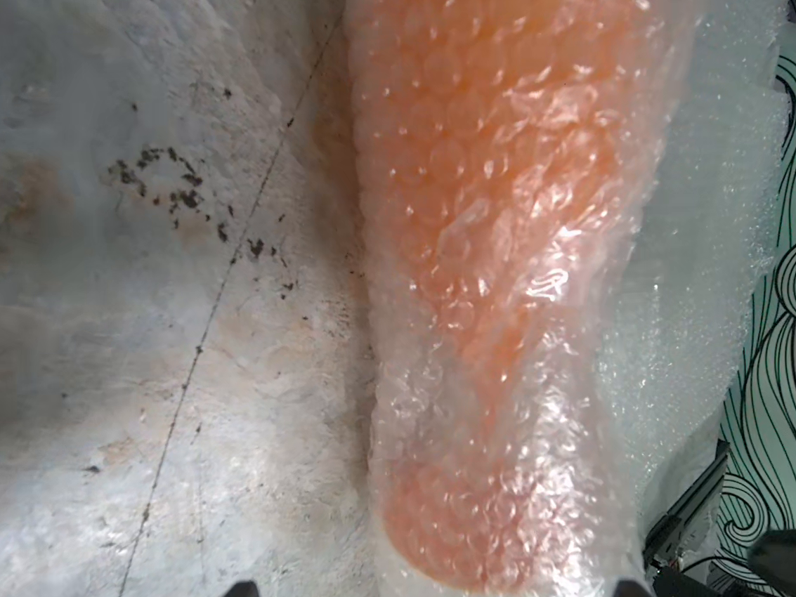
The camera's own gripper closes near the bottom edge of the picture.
Shift the hand to face the bubble wrap tube located at (521, 21): how much over and up or down, in inches? Just the number. Count right and down as positive.
=> [0.8, -3.9]
How far in the gripper's pointing direction does the bubble wrap tube located at (521, 21) lie beyond the fingertips, in inches? Just the number.
=> 2.5
